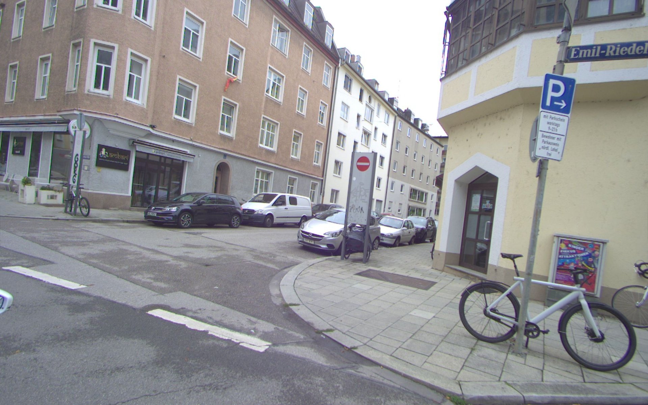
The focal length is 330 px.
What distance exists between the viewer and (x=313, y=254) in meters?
10.4

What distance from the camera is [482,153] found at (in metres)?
7.95

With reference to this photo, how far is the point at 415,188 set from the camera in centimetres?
5352

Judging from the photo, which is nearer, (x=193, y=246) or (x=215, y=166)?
(x=193, y=246)

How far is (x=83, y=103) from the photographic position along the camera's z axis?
546 inches

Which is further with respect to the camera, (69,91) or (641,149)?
(69,91)

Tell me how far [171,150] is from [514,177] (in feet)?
51.1

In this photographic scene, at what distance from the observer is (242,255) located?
852 cm

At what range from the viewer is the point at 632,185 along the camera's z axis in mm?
5983

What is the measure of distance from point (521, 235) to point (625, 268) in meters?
1.70

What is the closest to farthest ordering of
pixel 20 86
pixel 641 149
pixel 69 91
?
pixel 641 149 → pixel 69 91 → pixel 20 86

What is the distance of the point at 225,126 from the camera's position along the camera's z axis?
798 inches

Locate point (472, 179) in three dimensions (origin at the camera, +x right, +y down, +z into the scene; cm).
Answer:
(384, -82, 870)

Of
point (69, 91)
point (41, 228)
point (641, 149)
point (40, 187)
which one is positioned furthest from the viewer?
point (40, 187)

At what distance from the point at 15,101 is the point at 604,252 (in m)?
25.5

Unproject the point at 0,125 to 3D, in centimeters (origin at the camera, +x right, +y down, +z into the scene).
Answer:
(-1812, -463, 1859)

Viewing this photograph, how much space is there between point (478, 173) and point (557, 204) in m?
2.20

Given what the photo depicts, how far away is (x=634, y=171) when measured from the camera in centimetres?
601

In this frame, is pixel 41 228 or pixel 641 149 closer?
pixel 641 149

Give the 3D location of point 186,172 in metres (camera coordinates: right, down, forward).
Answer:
(-7.53, -2.04, 18.06)

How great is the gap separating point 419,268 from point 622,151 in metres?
4.88

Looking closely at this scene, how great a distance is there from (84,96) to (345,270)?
1350 centimetres

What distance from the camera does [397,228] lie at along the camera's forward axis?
1590 centimetres
